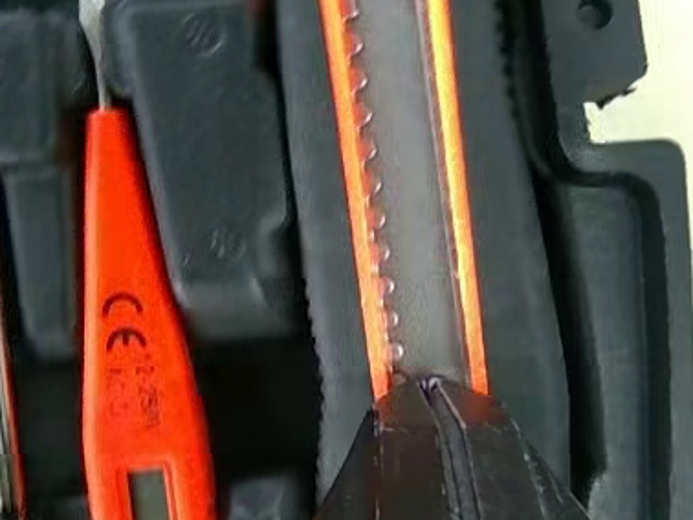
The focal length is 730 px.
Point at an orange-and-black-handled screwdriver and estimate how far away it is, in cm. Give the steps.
Location: (147, 456)
Edges: (83, 396), (194, 381)
Size in the image = √((194 - 83)² + (396 - 381)²) = 112 px
Physical size ≈ 1.5 cm
Distance = focal length × physical size / size in the image = 730 × 1.5 / 112 = 9.8 cm
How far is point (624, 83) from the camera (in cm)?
9.9
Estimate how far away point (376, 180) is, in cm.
10.1
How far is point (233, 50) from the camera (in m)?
0.10
